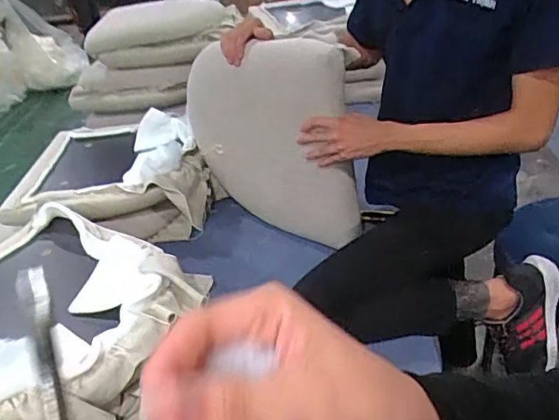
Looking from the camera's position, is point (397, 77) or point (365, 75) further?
point (365, 75)

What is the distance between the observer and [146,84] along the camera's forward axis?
6.363 feet

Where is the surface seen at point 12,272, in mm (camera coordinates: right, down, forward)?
(-516, 121, 1018)

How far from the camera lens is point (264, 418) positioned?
0.679 ft

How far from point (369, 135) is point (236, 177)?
0.465m

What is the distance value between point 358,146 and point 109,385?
0.561 metres

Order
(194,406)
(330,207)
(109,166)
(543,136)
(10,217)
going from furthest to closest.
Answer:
(109,166), (10,217), (330,207), (543,136), (194,406)

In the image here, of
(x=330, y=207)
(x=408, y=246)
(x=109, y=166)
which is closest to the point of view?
(x=408, y=246)

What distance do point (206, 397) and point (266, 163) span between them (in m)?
0.935

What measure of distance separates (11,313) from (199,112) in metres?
0.578

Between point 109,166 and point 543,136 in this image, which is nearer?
point 543,136

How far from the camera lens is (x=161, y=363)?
21.3 centimetres

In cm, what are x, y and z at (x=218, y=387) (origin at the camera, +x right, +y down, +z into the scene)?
(-2.5, 7.2, 21.3)

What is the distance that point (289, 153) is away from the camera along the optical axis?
1.034 meters

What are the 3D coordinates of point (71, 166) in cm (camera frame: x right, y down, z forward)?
(-56.5, -11.9, 143.3)

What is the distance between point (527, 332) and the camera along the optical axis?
99.0 cm

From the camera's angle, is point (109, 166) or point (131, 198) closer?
point (131, 198)

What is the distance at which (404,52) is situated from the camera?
841 mm

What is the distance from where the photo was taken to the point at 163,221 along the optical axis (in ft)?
4.216

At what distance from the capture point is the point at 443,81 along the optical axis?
3.124 feet

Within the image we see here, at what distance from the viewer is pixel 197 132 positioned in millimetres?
1294

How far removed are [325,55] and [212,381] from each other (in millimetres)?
758

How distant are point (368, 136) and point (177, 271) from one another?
42.8 cm
